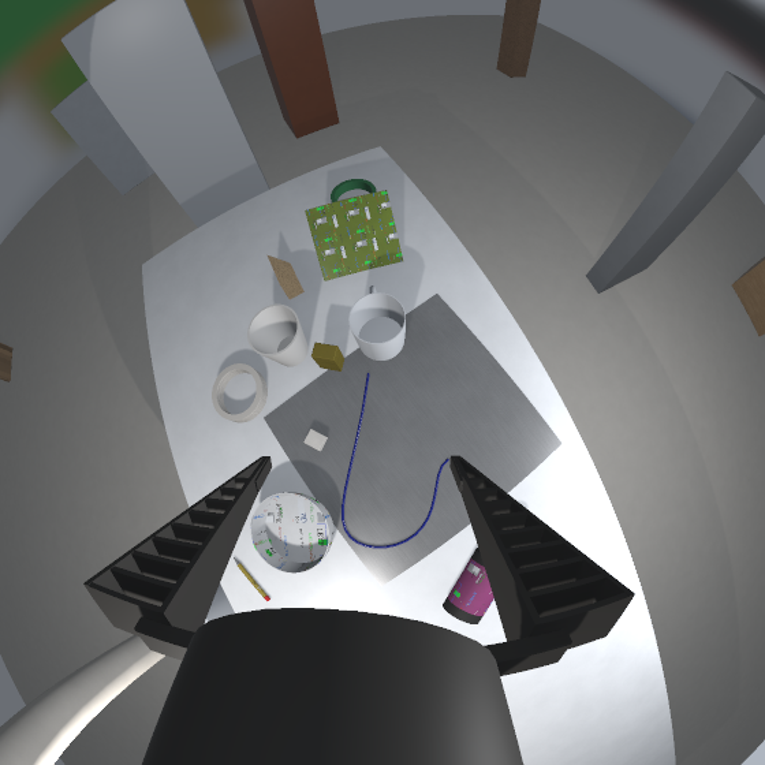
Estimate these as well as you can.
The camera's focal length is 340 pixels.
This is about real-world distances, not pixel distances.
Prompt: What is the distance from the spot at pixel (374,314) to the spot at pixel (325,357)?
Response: 116 mm

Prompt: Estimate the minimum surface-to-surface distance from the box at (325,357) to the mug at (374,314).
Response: 27 mm

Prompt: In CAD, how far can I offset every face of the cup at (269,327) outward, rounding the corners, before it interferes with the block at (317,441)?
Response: 108 mm

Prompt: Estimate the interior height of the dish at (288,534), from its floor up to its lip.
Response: 45 mm

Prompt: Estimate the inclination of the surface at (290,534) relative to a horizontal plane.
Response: 0°

